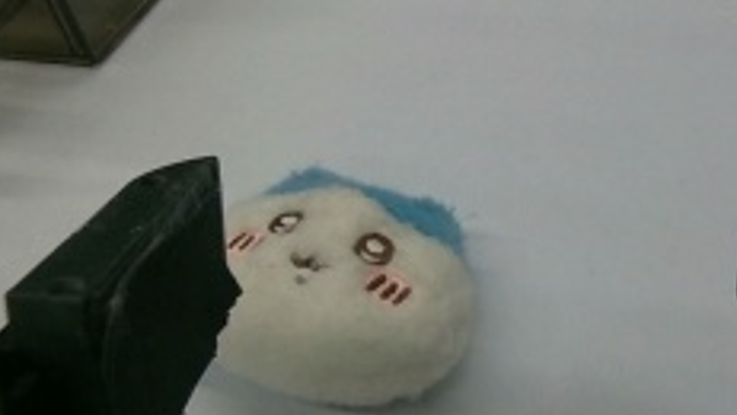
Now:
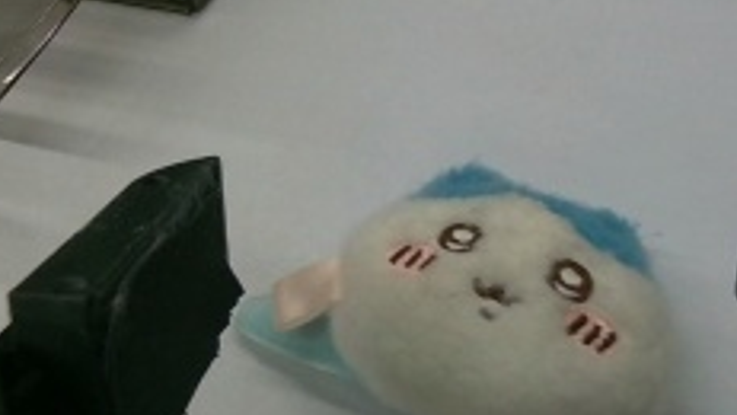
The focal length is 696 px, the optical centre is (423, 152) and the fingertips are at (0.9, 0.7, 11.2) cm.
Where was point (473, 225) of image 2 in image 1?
[297, 211]
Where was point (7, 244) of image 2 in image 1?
out of view
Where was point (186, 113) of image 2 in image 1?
[83, 150]
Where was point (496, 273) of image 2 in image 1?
[310, 246]
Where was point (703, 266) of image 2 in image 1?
[524, 245]
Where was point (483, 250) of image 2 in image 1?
[302, 230]
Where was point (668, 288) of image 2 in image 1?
[483, 262]
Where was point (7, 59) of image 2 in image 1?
out of view
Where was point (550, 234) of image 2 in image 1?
[360, 213]
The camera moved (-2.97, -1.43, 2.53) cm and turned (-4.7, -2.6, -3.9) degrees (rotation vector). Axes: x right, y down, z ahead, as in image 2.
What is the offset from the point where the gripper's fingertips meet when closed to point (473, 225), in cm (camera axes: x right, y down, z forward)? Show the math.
In image 1: (297, 211)
Lens distortion: small
With the camera's turn undone = (297, 211) rotated by (4.7, 2.6, 3.9) degrees = (328, 146)
Shift in x = 328 - 473 = -145 px
Pixels from centre = 328 - 423 = -95 px
Depth = (focal length × move right - pixels from centre × move ahead) / shift = (696 × (-2.97) - (-95) × 2.53) / (-145) = (-2067.12 - (-240.35)) / (-145) = -1826.77 / (-145) = 12.6 cm
Right of the camera = (x - centre x) × depth / focal length = (473 - 423) × 12.6 / 696 = 0.9 cm
Down from the camera = (y - centre y) × depth / focal length = (225 - 152) × 12.6 / 696 = 1.3 cm
From the fingertips = (right, down, depth) - fingertips = (0.9, 1.3, 12.6) - (0.9, 0.7, 11.2) = (0.0, 0.6, 1.4) cm
Between the fingers? maybe
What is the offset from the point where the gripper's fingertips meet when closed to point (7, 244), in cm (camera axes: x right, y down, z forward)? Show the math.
In image 1: out of view, so can't triangulate
Estimated depth ≈ 17.5 cm
Right of the camera = (x - centre x) × depth / focal length = (7 - 423) × 17.5 / 696 = -10.5 cm
Down from the camera = (y - centre y) × depth / focal length = (244 - 152) × 17.5 / 696 = 2.3 cm
From the fingertips = (right, down, depth) - fingertips = (-10.5, 2.3, 17.5) - (0.9, 0.7, 11.2) = (-11.4, 1.6, 6.3) cm
Between the fingers? no
